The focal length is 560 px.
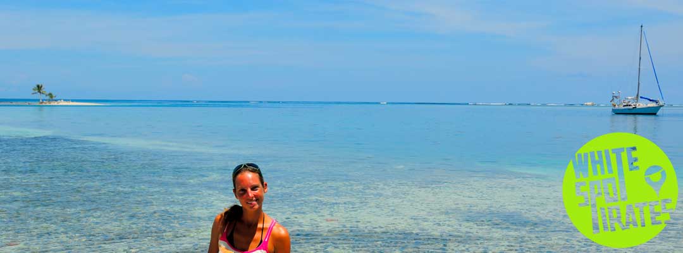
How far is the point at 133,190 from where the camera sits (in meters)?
12.8

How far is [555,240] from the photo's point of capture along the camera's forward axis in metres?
8.93

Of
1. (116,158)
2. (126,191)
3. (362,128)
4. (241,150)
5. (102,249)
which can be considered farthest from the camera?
(362,128)

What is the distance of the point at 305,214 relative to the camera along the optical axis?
34.8ft

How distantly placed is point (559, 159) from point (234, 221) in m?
19.5

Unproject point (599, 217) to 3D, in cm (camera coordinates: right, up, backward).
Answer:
(468, -166, -1022)

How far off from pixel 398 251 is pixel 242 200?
4791 millimetres

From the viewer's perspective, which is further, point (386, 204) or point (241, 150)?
point (241, 150)

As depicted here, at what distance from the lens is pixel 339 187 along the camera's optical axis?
13812 millimetres

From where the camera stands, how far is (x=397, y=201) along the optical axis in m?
12.0

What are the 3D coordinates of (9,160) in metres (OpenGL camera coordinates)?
(-10.64, -1.11, -18.06)

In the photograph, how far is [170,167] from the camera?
1720cm

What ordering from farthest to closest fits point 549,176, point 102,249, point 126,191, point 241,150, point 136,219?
point 241,150 → point 549,176 → point 126,191 → point 136,219 → point 102,249

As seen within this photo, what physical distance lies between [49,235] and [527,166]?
586 inches

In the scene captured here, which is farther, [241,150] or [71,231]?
[241,150]

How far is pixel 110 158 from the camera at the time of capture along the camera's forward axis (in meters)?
19.6

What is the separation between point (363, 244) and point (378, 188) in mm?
5173

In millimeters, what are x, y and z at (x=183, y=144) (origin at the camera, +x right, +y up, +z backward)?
(-7303, -834, -26062)

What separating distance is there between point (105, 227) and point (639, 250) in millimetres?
8447

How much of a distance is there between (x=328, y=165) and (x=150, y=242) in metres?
10.2

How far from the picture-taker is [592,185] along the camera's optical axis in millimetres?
14281

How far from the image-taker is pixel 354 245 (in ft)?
28.2

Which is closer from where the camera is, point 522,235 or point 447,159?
point 522,235
